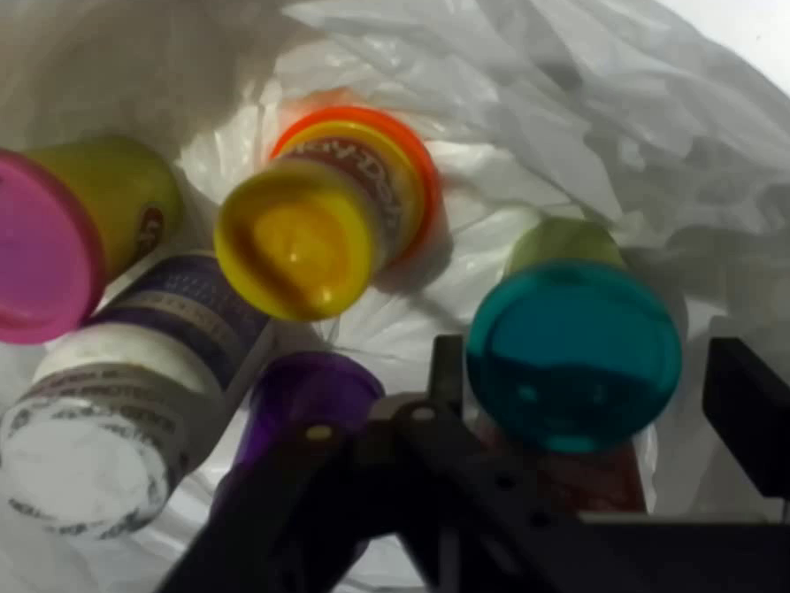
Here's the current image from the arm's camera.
the plastic bag seen at (x=537, y=48) depth - 13.2 cm.
the teal-lidded tub seen at (x=572, y=358) width (real) - 4.9 cm.
depth reading for the teal-lidded tub seen at (x=572, y=358) - 15.0 cm.
distance the teal-lidded tub seen at (x=572, y=358) to the plastic bag seen at (x=537, y=48) - 6.9 cm.
